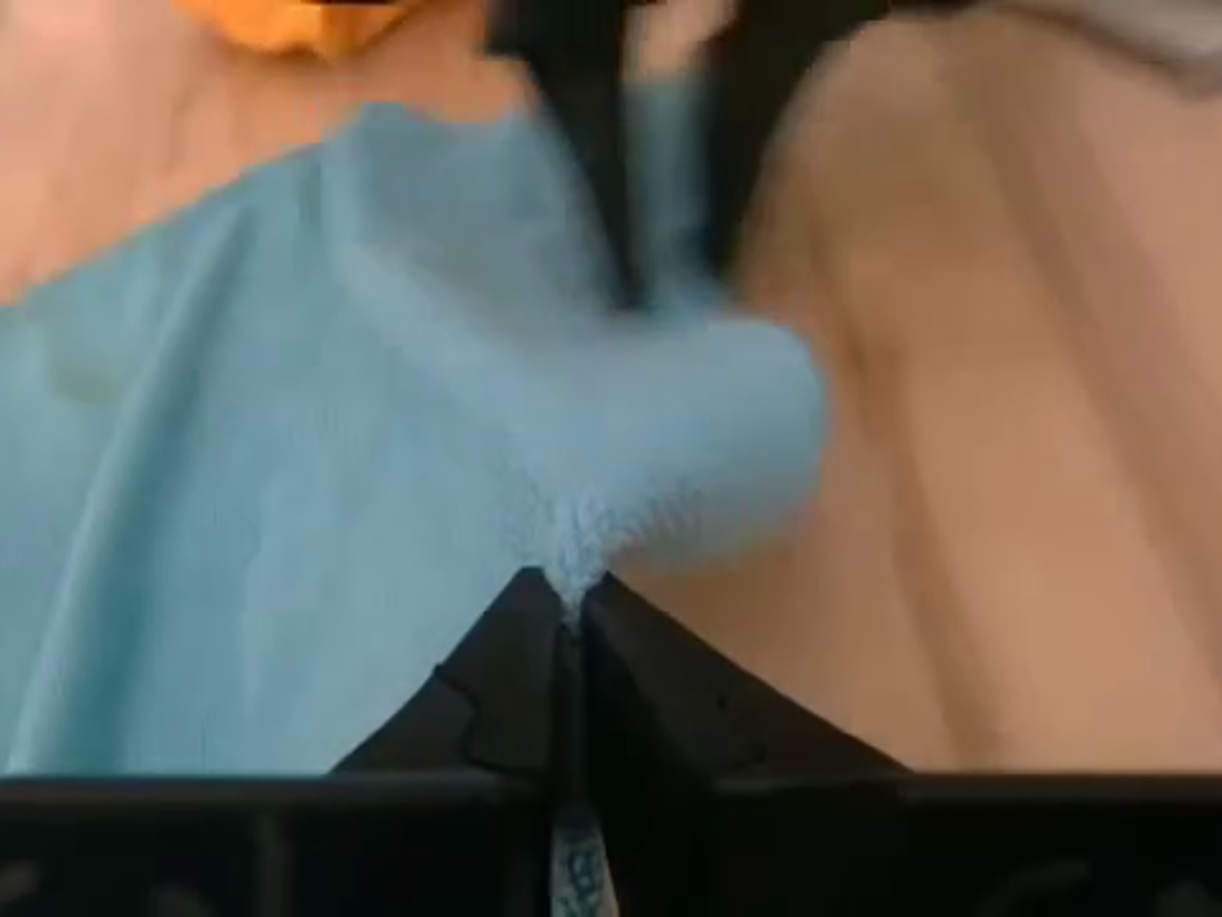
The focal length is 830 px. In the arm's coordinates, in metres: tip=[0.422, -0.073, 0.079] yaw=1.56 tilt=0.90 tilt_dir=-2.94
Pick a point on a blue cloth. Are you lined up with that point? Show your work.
Blue cloth: pixel (215, 475)
Spot straight below the gripper: (639, 735)
Offset right in the picture ≈ -0.113 m
Offset up in the picture ≈ 0.077 m
Picture right, in the arm's axes = (cos(yaw), sin(yaw)) = (cos(1.56), sin(1.56)) = (0.011, 1.000)
Picture up, in the arm's axes = (-sin(yaw), cos(yaw)) = (-1.000, 0.011)
Move = offset right * picture right + offset up * picture up = -0.113 * (0.011, 1.000) + 0.077 * (-1.000, 0.011) = (-0.078, -0.112) m
New position = tip + move = (0.422, -0.073) + (-0.078, -0.112) = (0.344, -0.185) m
Distance to move = sqrt((-0.078)^2 + (-0.112)^2) = 0.136 m
Lined up (within 0.02 m)? 0.136 >= 0.02, so no
